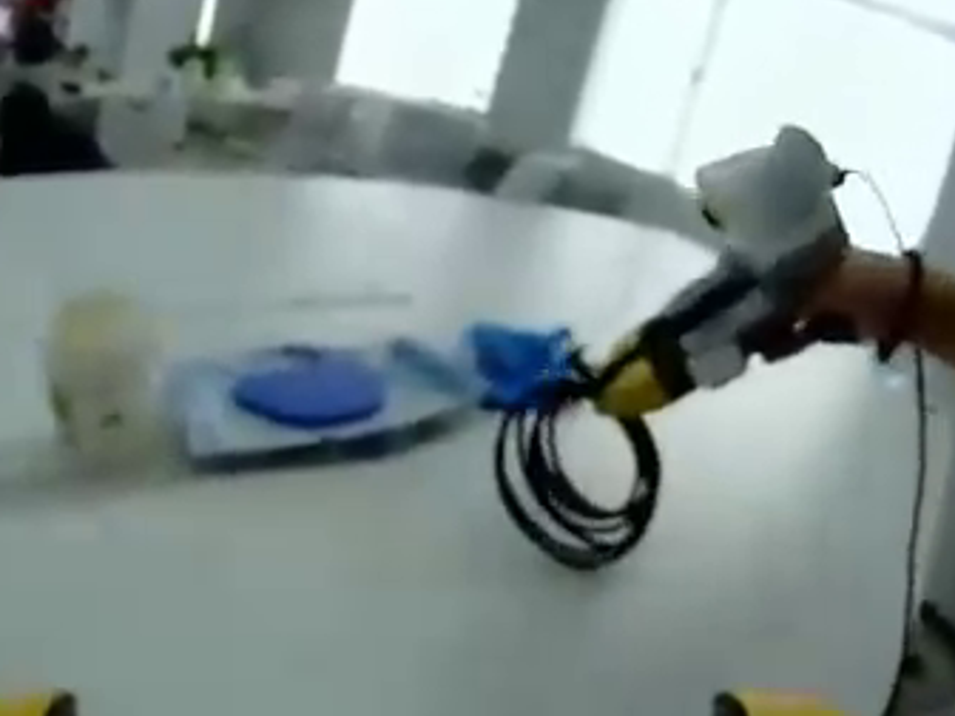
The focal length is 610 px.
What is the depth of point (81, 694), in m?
0.197
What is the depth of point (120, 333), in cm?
28.3
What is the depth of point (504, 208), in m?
1.248
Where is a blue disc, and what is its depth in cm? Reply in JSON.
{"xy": [314, 390], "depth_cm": 39.7}
